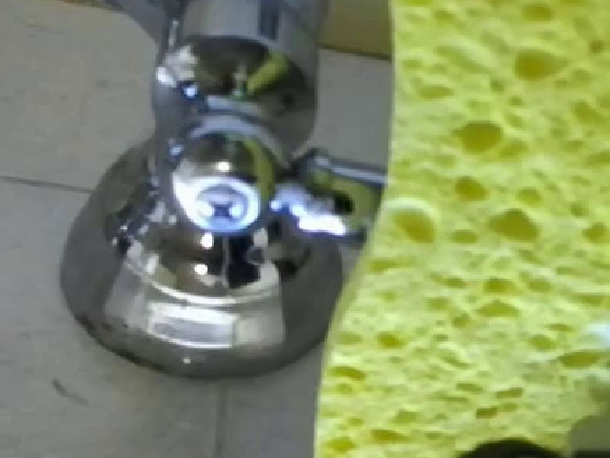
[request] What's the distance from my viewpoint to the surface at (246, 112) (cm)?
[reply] 17.9 cm
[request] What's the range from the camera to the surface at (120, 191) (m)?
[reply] 0.259 m
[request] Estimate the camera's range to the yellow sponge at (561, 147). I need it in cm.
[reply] 13.5 cm
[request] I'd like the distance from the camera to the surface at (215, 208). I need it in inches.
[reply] 6.7 in
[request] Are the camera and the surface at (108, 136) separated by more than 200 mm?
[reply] yes
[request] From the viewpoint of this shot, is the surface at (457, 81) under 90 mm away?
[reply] no
